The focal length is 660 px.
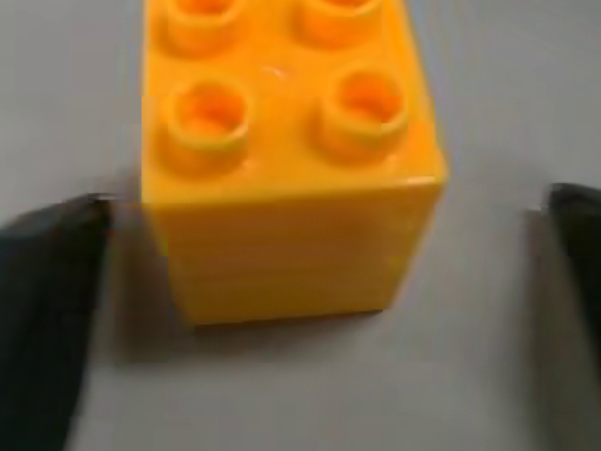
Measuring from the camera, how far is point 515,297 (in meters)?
0.097

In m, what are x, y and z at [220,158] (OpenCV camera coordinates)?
(-0.008, -0.007, 0.068)

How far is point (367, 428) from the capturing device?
88 millimetres

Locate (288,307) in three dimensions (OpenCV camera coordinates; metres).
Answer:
(-0.002, 0.011, 0.091)

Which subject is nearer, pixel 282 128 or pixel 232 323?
pixel 282 128

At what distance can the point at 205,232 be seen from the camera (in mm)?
73

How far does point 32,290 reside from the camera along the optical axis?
0.072m

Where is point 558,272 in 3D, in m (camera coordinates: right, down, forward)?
(0.038, 0.007, 0.100)

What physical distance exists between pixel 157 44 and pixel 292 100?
0.062 ft

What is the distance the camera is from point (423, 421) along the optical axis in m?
0.088

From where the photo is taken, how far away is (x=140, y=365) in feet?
0.297

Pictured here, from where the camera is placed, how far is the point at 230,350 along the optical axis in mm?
93

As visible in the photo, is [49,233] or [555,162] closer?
[49,233]

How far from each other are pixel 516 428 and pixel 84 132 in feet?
0.258

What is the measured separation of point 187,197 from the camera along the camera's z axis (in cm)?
6.8

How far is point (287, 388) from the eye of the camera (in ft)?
0.296

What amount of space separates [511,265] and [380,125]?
0.140 ft

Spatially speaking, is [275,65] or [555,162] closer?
[275,65]
